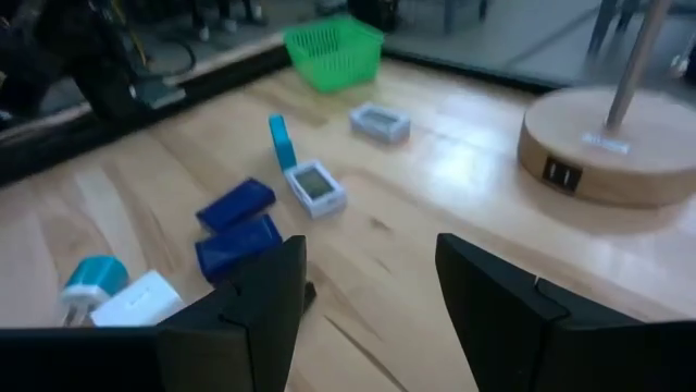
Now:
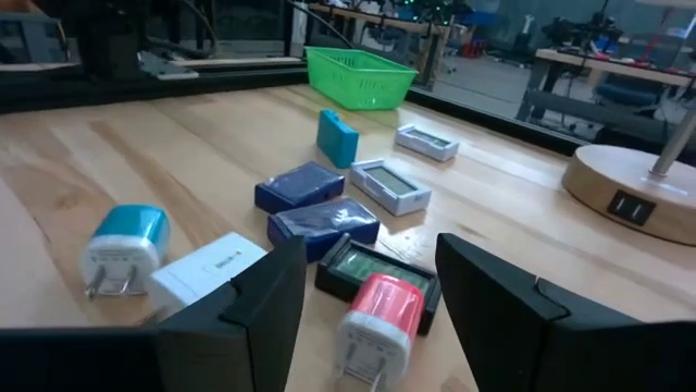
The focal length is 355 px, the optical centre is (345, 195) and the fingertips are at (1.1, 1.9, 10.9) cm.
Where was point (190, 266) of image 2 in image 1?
[115, 304]
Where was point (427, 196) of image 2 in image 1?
[343, 196]
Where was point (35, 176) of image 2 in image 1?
[60, 226]
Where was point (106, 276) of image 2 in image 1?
[77, 311]
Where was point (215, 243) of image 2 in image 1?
[137, 281]
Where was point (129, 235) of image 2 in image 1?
[87, 284]
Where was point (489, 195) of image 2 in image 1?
[423, 177]
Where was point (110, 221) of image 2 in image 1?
[79, 271]
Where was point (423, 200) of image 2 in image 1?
[339, 201]
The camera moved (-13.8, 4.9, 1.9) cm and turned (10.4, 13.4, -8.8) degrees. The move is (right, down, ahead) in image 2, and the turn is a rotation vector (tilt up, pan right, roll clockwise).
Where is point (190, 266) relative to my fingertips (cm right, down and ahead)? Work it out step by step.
In image 1: (115, 304)
Lens distortion: small
Corrected for the turn = (115, 304) rotated by (-10.4, -13.4, 8.8) degrees = (-80, 358)
Disparity in x = -80 − 190 = -270 px
Pixels from centre = -80 − 345 = -425 px
Depth = (focal length × move right − pixels from centre × move ahead) ÷ disparity = (355 × (-13.8) − (-425) × 1.9) ÷ (-270) = (-4899 − (-807.5)) ÷ (-270) = -4091.5 ÷ (-270) = 15.2 cm
Right of the camera = (x − centre x) × depth ÷ focal length = (190 − 345) × 15.2 ÷ 355 = -6.6 cm
Down from the camera = (y − centre y) × depth ÷ focal length = (266 − 195) × 15.2 ÷ 355 = 3.0 cm
Offset = (right, down, depth) − fingertips = (-6.6, 3.0, 15.2) − (1.1, 1.9, 10.9) = (-7.7, 1.1, 4.3) cm
Is that point where the fingertips would close? no
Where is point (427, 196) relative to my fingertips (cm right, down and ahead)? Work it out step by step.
In image 1: (343, 196)
Lens distortion: small
Corrected for the turn = (343, 196) rotated by (-10.4, -13.4, 8.8) degrees = (252, 255)
Disparity in x = 252 − 427 = -175 px
Pixels from centre = 252 − 345 = -93 px
Depth = (focal length × move right − pixels from centre × move ahead) ÷ disparity = (355 × (-13.8) − (-93) × 1.9) ÷ (-175) = (-4899 − (-176.7)) ÷ (-175) = -4722.3 ÷ (-175) = 27.0 cm
Right of the camera = (x − centre x) × depth ÷ focal length = (427 − 345) × 27.0 ÷ 355 = 6.2 cm
Down from the camera = (y − centre y) × depth ÷ focal length = (196 − 195) × 27.0 ÷ 355 = 0.1 cm
Offset = (right, down, depth) − fingertips = (6.2, 0.1, 27.0) − (1.1, 1.9, 10.9) = (5.1, -1.8, 16.1) cm
Is that point where the fingertips would close? no
